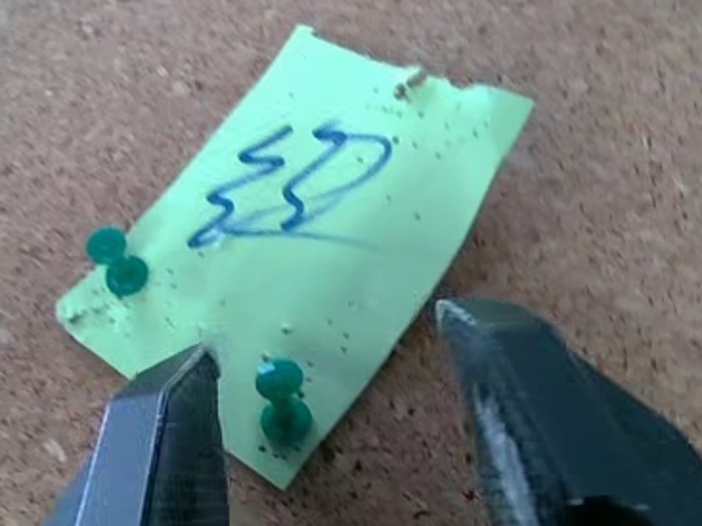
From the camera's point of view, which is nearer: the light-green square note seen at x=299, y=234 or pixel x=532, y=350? Pixel x=532, y=350
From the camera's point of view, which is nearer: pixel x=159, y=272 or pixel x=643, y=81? Pixel x=159, y=272
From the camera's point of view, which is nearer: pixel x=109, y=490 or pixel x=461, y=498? Pixel x=109, y=490
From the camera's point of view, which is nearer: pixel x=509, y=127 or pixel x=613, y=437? Pixel x=613, y=437
